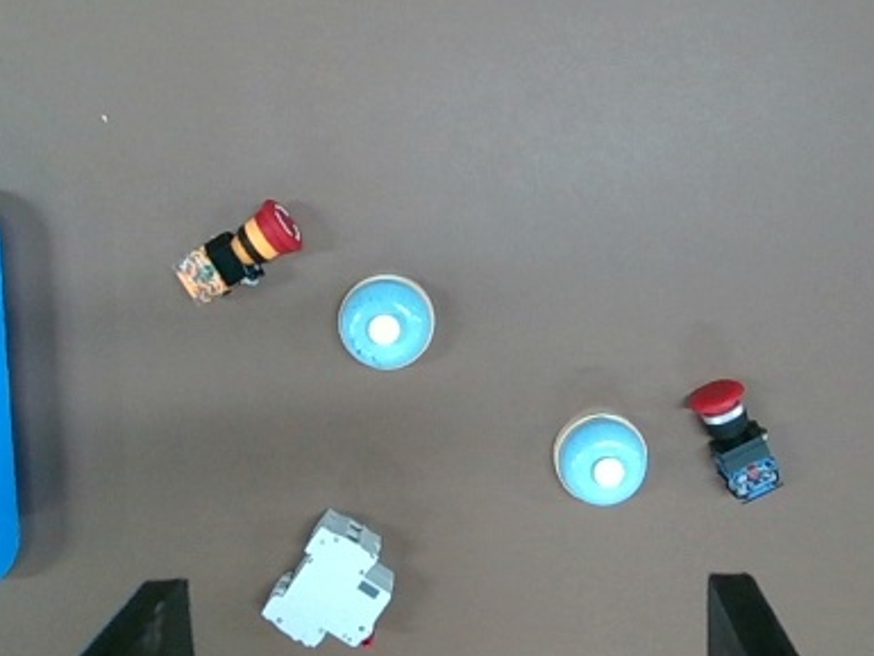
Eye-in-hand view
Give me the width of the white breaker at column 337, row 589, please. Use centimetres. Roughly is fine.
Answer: 6 centimeters
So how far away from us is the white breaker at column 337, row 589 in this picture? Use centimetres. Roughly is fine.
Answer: 58 centimeters
